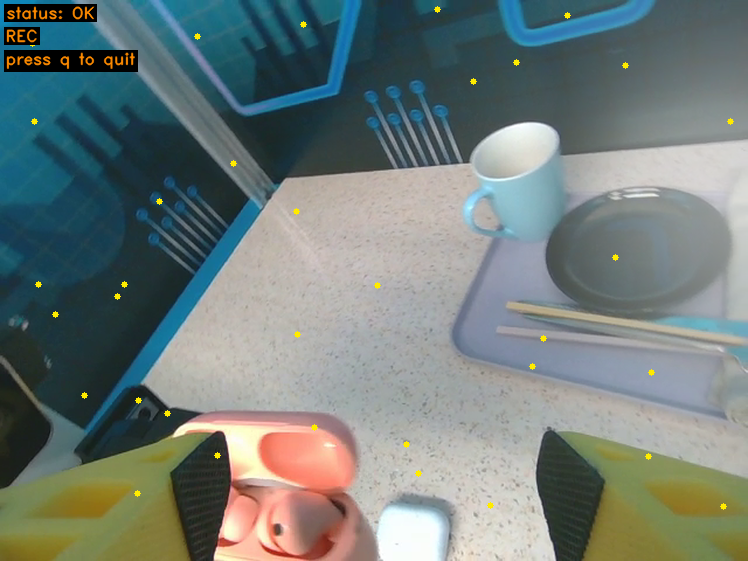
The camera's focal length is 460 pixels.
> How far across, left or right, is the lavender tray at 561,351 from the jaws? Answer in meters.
right 0.163 metres
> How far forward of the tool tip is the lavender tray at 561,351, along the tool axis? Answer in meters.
0.271 metres
